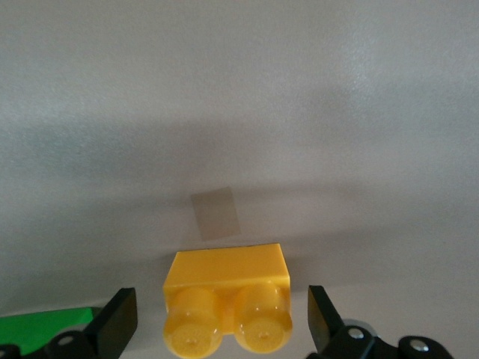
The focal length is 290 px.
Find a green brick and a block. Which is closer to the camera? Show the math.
Green brick: at (45, 329), depth ≈ 17.3 cm
Block: at (226, 300), depth ≈ 14.9 cm
Compare the depths: 14.9 < 17.3
Answer: block
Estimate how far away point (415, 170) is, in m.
0.17
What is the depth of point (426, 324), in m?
0.20
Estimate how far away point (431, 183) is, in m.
0.18
